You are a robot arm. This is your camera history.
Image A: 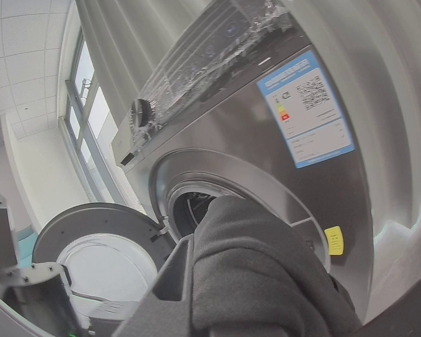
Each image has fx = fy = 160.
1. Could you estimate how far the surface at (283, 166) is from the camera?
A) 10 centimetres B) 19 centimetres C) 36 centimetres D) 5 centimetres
B
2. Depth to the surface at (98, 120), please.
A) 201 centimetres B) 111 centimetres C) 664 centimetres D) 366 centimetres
A
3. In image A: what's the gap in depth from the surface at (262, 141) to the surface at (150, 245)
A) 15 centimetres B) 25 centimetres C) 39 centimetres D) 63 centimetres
B
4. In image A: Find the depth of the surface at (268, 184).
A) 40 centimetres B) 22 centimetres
B
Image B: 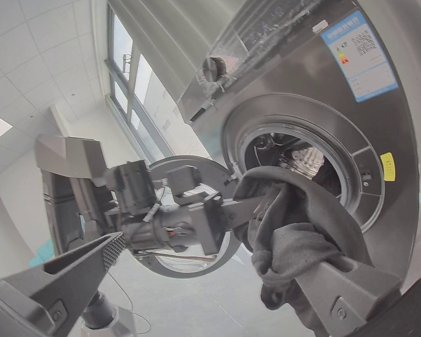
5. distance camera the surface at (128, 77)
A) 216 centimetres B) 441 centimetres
A
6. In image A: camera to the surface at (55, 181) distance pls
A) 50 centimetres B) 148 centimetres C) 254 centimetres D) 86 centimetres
C
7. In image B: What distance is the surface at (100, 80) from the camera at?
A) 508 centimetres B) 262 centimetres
B
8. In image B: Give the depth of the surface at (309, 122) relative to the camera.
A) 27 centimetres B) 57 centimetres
A
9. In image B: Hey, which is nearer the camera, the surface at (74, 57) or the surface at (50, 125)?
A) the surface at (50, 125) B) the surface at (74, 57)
B
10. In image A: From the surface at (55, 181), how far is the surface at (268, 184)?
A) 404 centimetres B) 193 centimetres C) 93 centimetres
A
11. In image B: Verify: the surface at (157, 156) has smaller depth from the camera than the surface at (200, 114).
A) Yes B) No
B
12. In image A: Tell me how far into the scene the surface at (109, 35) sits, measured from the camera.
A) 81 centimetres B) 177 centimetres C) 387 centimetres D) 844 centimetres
A
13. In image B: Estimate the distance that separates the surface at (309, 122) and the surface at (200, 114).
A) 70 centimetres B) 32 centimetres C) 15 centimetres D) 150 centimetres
B
